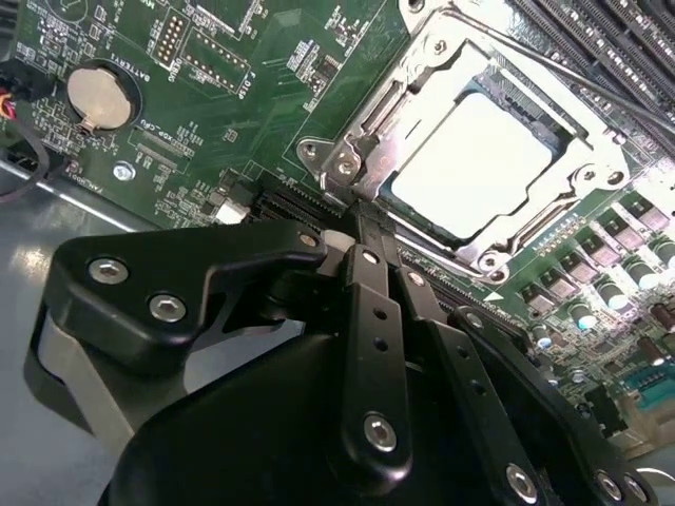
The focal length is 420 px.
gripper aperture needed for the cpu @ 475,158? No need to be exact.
approximately 4 centimeters
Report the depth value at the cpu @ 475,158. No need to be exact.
approximately 14 centimeters
